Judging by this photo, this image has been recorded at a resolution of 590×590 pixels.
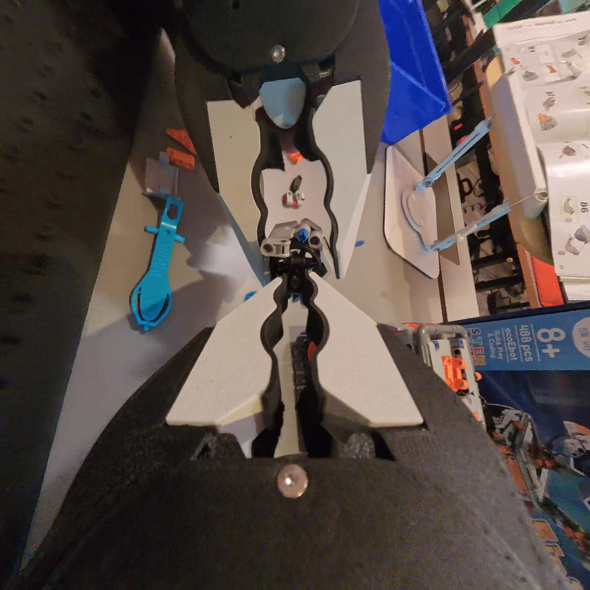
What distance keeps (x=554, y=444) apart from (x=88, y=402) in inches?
15.97

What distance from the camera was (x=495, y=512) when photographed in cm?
4.8

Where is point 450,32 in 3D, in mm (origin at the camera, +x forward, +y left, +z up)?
(2124, -1243, 2090)

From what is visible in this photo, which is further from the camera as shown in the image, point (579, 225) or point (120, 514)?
point (579, 225)

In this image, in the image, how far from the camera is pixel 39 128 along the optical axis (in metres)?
0.162

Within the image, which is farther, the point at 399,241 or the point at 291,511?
the point at 399,241

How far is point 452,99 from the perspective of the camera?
2243 millimetres

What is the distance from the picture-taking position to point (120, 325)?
17.9 centimetres

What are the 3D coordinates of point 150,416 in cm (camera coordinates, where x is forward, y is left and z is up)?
(6.4, 3.6, -3.0)

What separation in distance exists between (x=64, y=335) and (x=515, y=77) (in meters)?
0.559

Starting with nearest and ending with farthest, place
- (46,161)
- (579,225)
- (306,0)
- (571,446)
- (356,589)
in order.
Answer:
1. (356,589)
2. (306,0)
3. (46,161)
4. (571,446)
5. (579,225)

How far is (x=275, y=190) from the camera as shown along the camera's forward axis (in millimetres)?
296

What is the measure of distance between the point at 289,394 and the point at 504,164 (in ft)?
1.299

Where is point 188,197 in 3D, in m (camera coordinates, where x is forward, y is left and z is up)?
(0.231, 0.093, 0.085)

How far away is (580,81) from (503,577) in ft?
1.820

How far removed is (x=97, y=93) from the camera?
188 millimetres

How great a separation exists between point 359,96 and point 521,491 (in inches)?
15.33

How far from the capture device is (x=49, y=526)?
13.9 centimetres

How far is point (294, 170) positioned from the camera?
32.2cm

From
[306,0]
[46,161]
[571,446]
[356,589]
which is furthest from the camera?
[571,446]

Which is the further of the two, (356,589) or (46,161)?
(46,161)

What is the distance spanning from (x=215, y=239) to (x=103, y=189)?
8.5 centimetres

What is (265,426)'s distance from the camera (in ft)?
0.242
